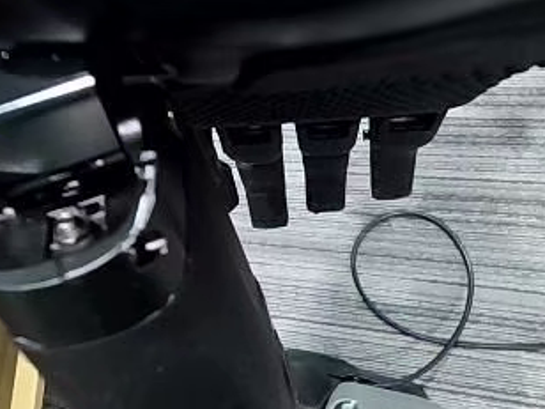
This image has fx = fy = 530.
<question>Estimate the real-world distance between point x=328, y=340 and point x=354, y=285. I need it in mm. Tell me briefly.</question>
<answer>Measured point to point, point x=328, y=340 and point x=354, y=285 are 69 millimetres apart.</answer>
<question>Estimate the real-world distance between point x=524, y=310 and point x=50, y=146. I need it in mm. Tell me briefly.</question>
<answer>Measured point to point, point x=524, y=310 and point x=50, y=146 are 576 millimetres apart.</answer>
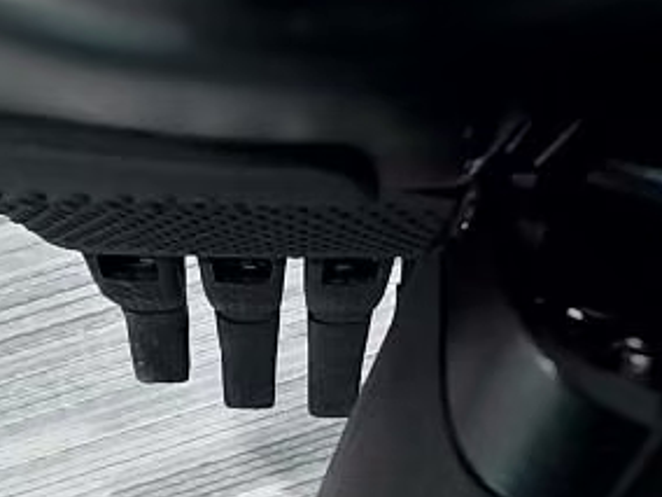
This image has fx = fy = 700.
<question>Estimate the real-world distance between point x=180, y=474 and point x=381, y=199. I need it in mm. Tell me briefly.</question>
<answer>Measured point to point, point x=180, y=474 and point x=381, y=199 are 509 millimetres apart.</answer>
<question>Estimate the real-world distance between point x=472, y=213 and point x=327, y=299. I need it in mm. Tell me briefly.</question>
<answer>Measured point to point, point x=472, y=213 and point x=327, y=299 are 74 millimetres apart.</answer>
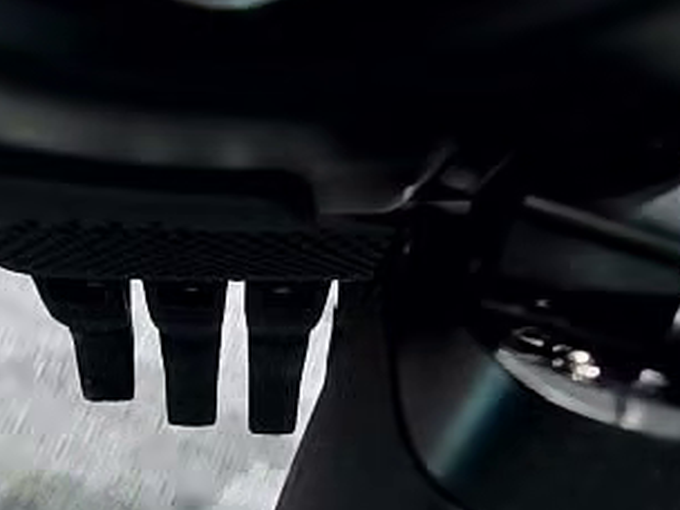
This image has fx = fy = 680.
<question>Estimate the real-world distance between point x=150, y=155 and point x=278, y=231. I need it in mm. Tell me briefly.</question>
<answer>Measured point to point, point x=150, y=155 and point x=278, y=231 are 16 millimetres apart.</answer>
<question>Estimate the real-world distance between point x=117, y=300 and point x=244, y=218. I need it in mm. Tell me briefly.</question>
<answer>Measured point to point, point x=117, y=300 and point x=244, y=218 are 69 millimetres apart.</answer>
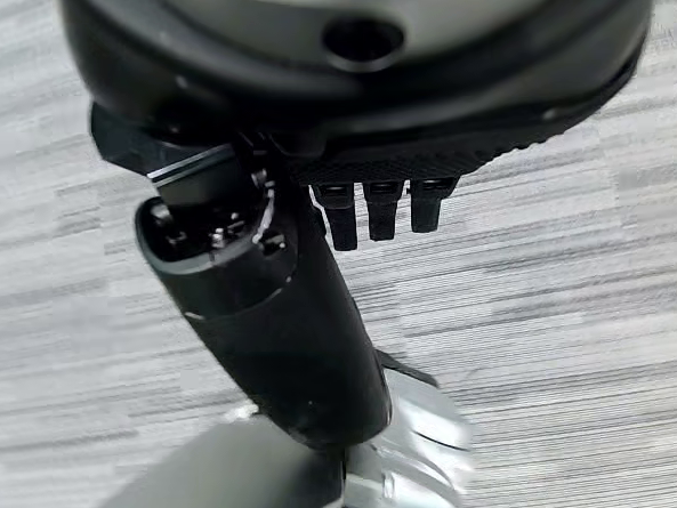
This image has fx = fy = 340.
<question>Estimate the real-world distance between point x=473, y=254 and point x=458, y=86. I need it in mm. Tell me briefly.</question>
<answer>Measured point to point, point x=473, y=254 and point x=458, y=86 are 571 millimetres apart.</answer>
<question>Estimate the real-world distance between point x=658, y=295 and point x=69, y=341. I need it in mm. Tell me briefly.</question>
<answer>Measured point to point, point x=658, y=295 and point x=69, y=341 are 1037 millimetres apart.</answer>
